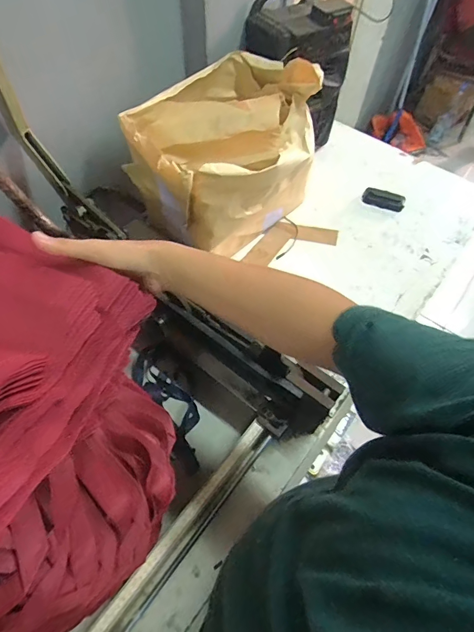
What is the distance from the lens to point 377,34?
174.7cm

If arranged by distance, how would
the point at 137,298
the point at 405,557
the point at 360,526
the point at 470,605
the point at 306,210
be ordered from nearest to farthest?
the point at 470,605
the point at 405,557
the point at 360,526
the point at 137,298
the point at 306,210

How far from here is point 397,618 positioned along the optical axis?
0.576ft

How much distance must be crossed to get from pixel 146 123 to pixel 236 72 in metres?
0.269

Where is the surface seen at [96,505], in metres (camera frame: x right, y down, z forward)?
(-0.140, 0.189, 0.389)

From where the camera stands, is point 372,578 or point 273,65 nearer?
point 372,578

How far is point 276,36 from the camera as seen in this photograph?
0.858 metres

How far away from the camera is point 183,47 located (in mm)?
863

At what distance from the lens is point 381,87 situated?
2.145m

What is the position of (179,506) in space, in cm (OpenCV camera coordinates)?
(-9.0, 29.7, 61.0)

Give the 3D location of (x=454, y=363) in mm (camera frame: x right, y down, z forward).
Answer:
(157, 34, 282)

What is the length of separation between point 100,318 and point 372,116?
2.552 m

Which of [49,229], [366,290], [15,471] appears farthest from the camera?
[366,290]

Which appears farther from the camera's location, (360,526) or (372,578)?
(360,526)

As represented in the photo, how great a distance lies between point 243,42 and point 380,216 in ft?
1.793

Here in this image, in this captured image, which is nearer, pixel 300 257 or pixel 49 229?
pixel 49 229

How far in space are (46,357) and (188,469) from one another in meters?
0.384

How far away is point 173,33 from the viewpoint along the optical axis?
2.727ft

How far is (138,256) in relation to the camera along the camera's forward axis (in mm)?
402

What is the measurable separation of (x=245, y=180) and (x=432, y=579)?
0.661 metres

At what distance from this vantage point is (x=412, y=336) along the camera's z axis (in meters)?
0.333

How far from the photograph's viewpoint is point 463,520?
0.633ft

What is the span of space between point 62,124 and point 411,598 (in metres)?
0.893
